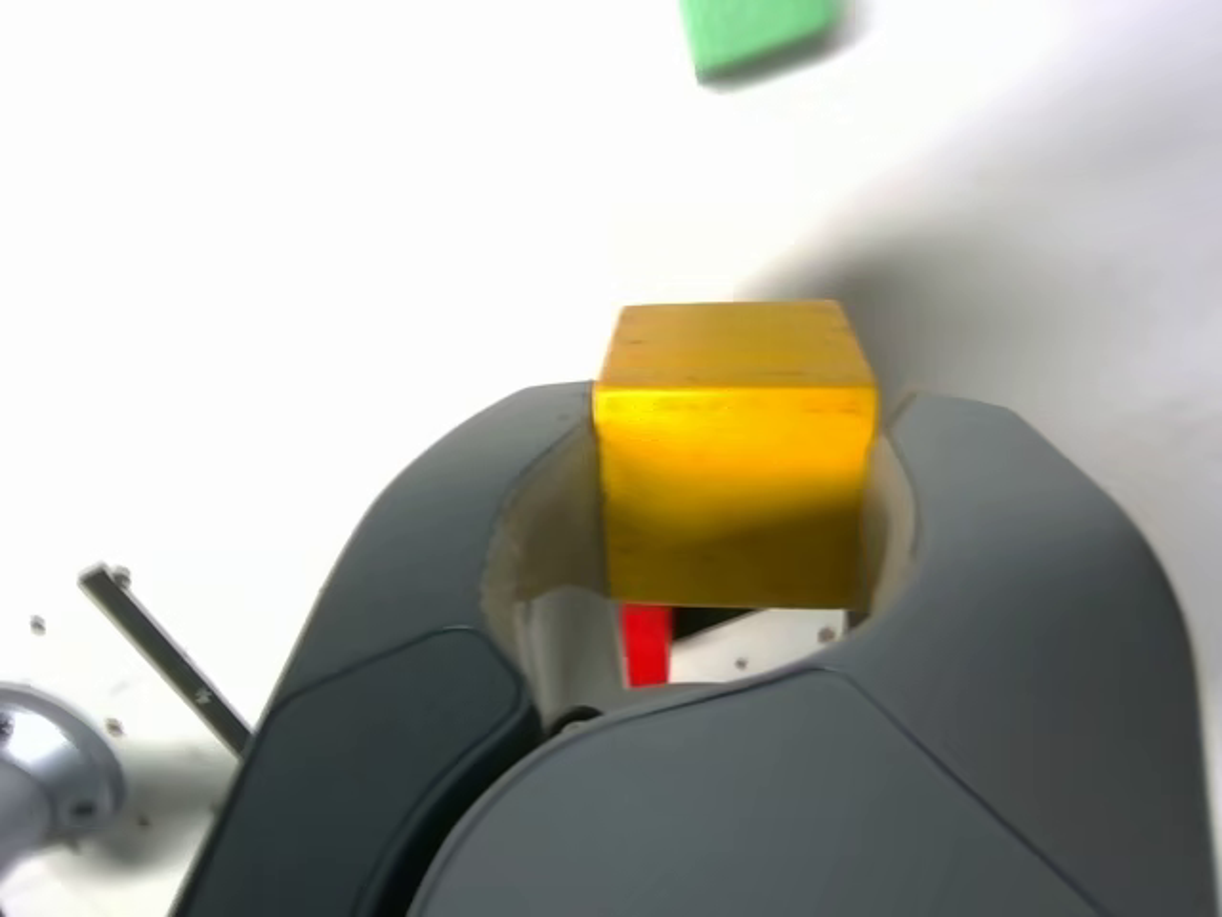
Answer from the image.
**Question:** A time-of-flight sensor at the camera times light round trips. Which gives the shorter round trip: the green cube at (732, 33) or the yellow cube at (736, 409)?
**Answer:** the yellow cube

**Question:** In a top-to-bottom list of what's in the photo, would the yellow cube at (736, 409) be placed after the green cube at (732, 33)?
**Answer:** yes

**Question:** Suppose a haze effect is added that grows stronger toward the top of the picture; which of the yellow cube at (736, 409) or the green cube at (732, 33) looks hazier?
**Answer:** the green cube

